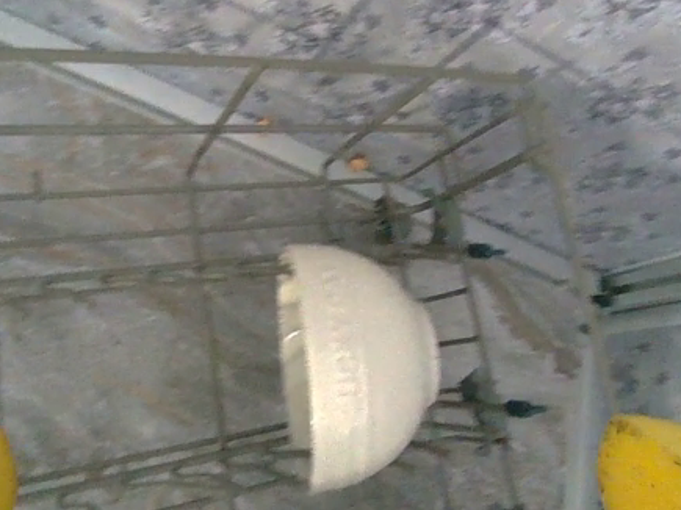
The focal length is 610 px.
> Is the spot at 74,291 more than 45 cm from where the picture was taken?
No.
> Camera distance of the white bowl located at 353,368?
Around 24.3 cm.
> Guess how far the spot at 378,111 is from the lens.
Around 40.5 cm.
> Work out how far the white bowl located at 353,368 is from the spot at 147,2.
Around 25.0 cm.
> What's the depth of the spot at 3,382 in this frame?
Around 32.1 cm.
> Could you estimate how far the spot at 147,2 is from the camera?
Around 34.7 cm.
